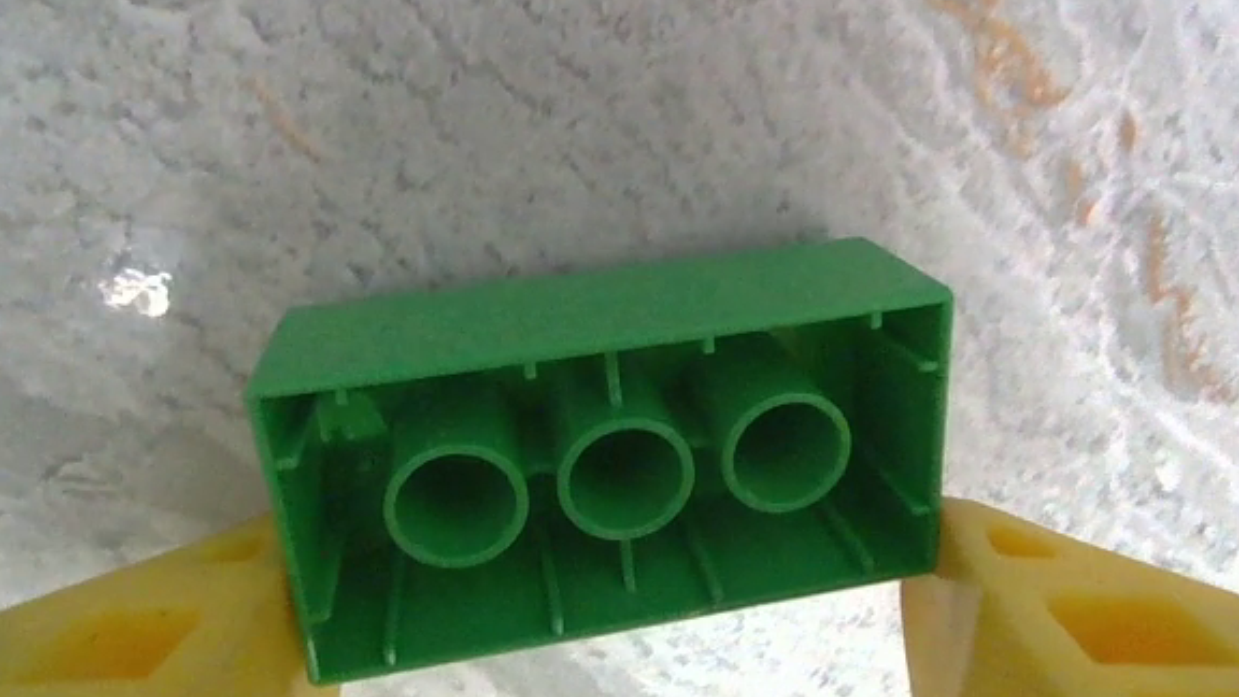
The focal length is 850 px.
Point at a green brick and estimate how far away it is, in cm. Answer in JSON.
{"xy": [513, 465], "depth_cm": 7.8}
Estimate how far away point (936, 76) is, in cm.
9.7
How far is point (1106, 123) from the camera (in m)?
0.102
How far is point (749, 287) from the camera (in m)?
0.086
